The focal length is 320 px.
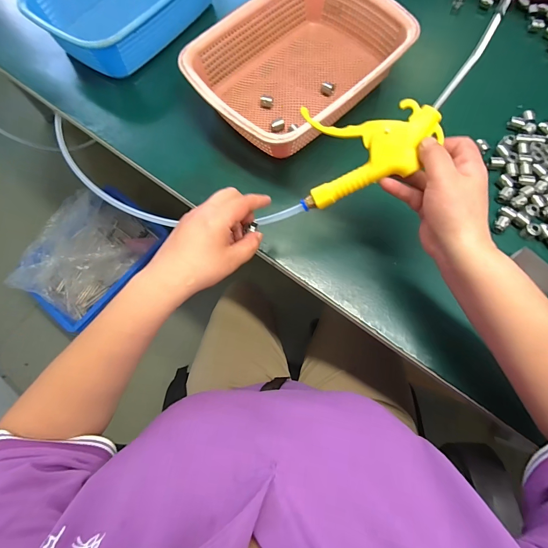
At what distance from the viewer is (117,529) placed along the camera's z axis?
20.4 cm

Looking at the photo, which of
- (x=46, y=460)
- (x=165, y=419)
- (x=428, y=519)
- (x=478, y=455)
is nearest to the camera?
(x=428, y=519)

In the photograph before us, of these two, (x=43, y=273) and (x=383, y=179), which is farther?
(x=43, y=273)

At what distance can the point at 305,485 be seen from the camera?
0.230m

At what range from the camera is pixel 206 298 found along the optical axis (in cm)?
102.7

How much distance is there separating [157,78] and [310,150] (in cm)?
31.6

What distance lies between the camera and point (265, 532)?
0.195 metres

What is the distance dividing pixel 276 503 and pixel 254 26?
584mm

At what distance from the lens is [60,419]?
0.925 feet

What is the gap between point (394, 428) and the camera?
275 mm

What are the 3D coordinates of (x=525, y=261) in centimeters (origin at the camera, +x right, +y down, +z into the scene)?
(30.0, -1.6, 37.4)

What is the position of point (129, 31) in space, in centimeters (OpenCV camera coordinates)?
(-21.0, -35.4, 46.4)

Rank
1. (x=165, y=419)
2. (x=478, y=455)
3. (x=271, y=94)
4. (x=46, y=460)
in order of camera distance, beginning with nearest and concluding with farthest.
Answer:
(x=46, y=460)
(x=165, y=419)
(x=478, y=455)
(x=271, y=94)

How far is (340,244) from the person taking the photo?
0.609 meters

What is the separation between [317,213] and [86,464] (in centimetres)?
50.0

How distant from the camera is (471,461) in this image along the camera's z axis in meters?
0.425

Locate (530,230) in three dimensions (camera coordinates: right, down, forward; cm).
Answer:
(32.0, -5.4, 39.0)

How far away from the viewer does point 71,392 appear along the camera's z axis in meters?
0.288

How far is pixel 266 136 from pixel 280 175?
0.095 metres

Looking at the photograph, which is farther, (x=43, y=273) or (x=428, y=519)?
(x=43, y=273)

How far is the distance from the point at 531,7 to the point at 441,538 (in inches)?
29.97

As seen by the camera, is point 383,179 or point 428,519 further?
point 383,179

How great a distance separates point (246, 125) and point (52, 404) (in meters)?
0.345
